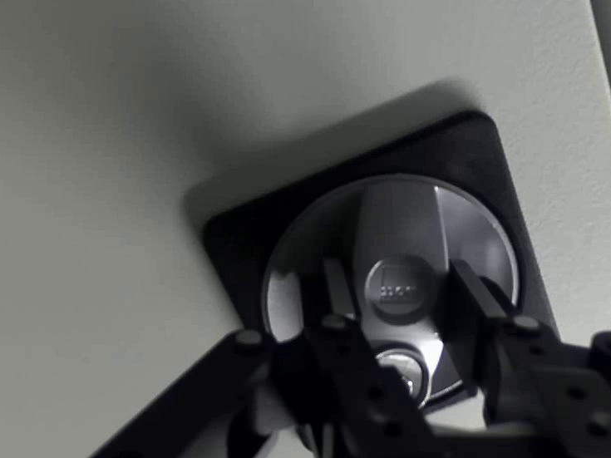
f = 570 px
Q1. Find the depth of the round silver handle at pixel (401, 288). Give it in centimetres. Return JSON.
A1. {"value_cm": 15.6}

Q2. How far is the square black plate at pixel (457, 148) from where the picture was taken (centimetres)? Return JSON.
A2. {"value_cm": 14.8}

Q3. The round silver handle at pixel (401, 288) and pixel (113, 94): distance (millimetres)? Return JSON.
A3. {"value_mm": 91}

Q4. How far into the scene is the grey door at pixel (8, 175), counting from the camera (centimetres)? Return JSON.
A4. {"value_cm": 14.5}

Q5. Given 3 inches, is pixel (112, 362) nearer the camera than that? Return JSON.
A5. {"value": false}

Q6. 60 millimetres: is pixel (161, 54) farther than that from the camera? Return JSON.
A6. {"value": true}

